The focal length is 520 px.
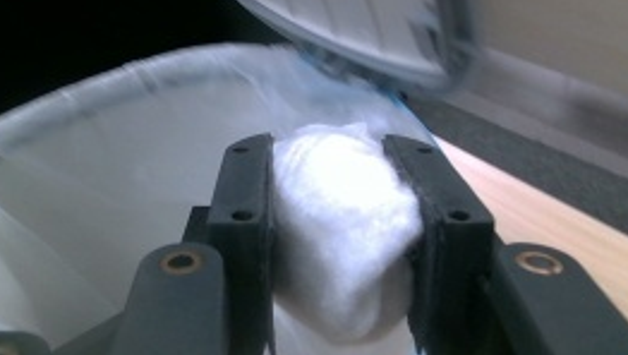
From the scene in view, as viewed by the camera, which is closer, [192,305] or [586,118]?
[192,305]

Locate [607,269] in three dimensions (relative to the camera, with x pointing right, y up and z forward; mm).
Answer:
(269, -84, 501)

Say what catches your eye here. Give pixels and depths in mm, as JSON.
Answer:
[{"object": "translucent bag", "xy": [73, 207], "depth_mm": 298}]

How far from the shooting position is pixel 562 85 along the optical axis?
5.575ft

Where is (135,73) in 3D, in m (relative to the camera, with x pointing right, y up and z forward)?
(-0.107, 0.063, 0.304)

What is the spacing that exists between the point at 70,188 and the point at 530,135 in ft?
5.809

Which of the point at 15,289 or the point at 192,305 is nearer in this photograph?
the point at 192,305

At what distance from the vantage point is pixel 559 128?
177.2cm

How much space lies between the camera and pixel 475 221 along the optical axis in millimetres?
80

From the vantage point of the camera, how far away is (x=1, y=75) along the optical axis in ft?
4.099

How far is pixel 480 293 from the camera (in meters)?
0.081

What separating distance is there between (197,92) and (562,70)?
64.08 inches

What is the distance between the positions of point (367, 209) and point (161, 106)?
0.257 meters

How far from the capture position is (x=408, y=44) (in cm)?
22.8

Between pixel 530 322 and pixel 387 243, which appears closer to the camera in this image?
pixel 530 322

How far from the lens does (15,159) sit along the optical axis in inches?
10.44

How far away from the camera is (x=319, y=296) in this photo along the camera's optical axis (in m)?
0.090

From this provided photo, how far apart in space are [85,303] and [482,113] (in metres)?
1.828
